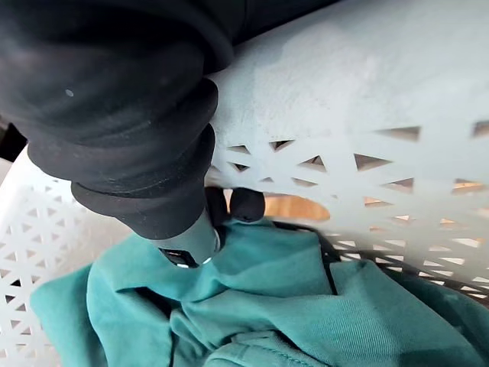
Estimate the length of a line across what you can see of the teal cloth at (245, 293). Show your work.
Real size: about 24.1 cm
Edge pixels: (34, 293), (459, 293)
Size in the image = 459 - 34 = 425 px
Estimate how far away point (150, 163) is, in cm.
5.2
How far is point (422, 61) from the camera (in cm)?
4.6
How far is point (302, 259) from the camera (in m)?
0.114
